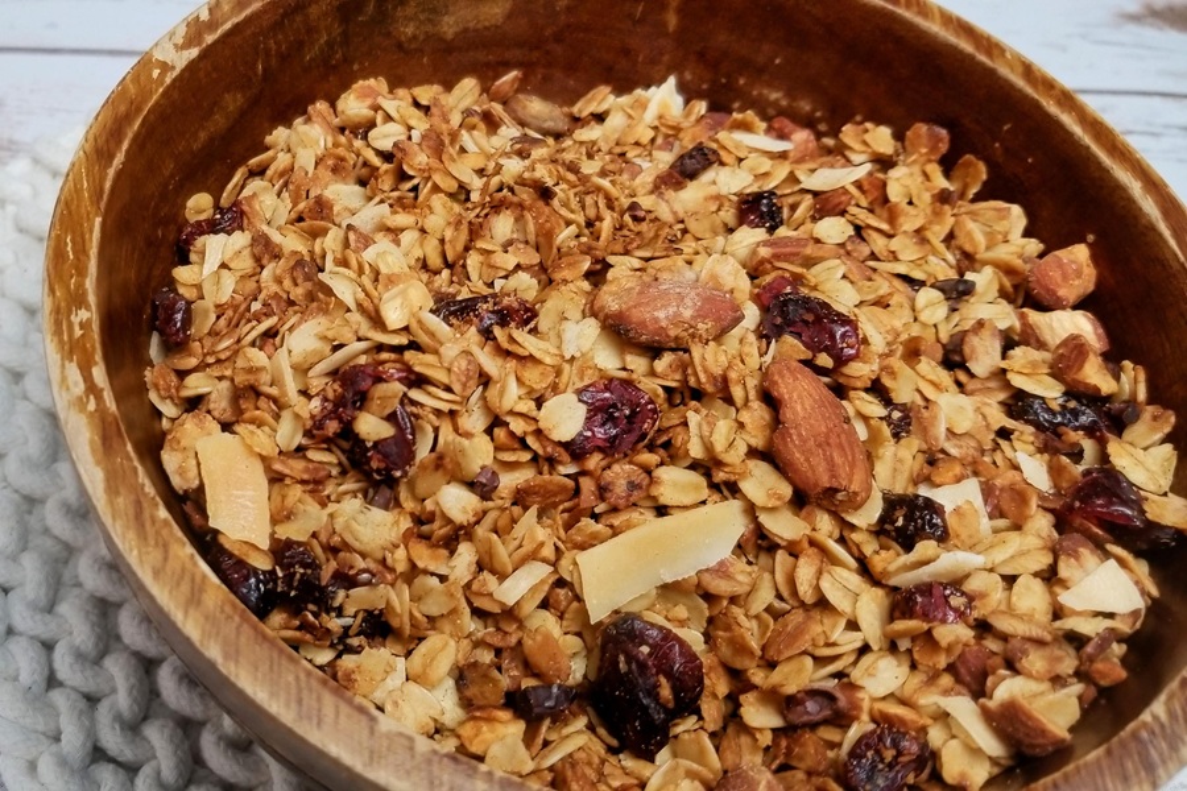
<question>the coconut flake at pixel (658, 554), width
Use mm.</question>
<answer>8</answer>
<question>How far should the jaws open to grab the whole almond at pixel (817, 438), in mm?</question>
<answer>11</answer>
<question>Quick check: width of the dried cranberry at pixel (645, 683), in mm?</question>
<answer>14</answer>
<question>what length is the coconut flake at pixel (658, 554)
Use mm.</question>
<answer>24</answer>
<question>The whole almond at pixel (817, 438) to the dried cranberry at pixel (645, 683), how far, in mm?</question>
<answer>41</answer>
